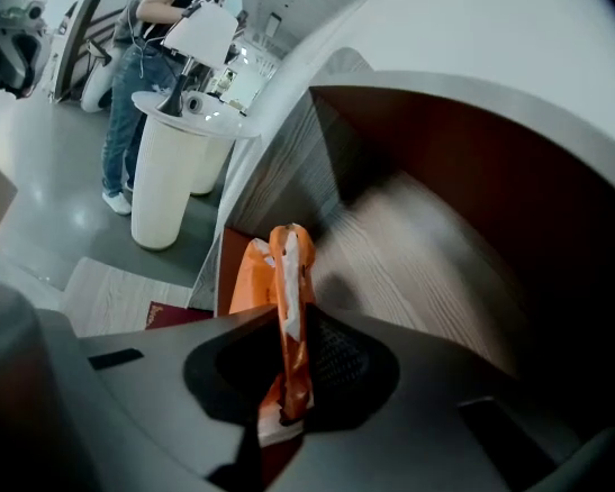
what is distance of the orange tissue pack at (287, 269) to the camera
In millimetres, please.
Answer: 106 mm
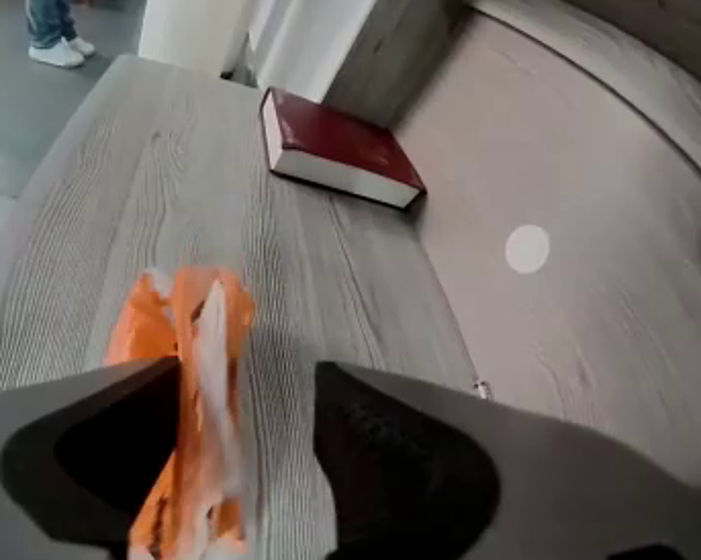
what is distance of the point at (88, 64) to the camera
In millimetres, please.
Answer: 775 mm
